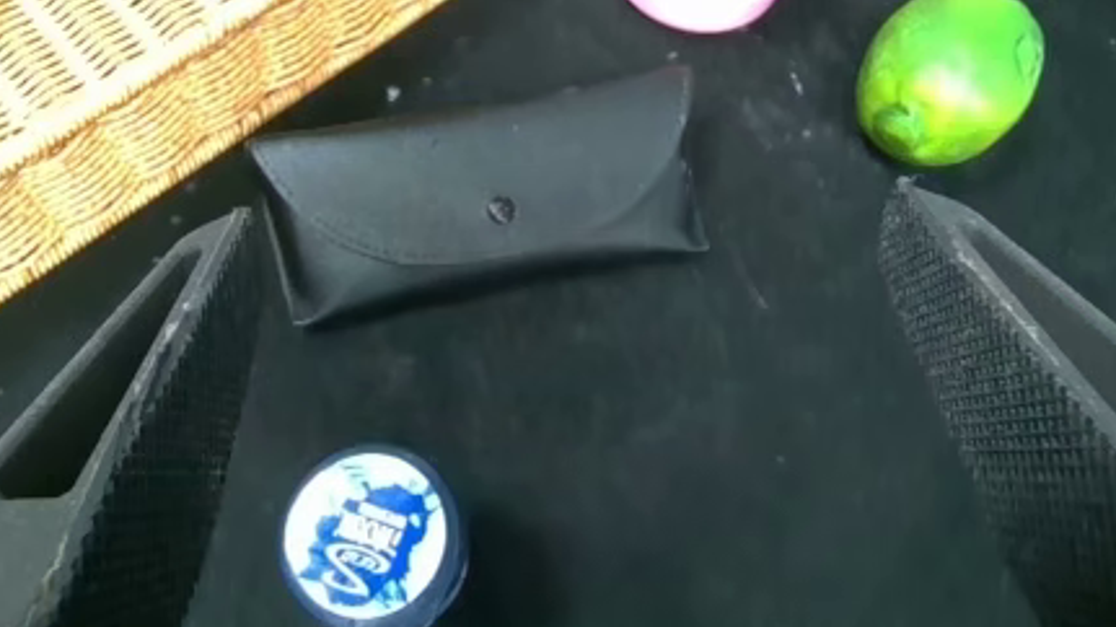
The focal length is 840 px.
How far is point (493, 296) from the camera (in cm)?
32.4
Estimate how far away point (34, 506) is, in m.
0.07
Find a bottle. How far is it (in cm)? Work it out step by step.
Location: (371, 545)
Opposite edges: (321, 464), (429, 626)
Apparent size = √((429 − 321)² + (626 − 464)²) = 195 px
Real size ≈ 4.9 cm
Distance = focal length × real size ÷ apparent size = 840 × 4.9 ÷ 195 = 21.1 cm
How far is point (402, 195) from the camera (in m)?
0.30
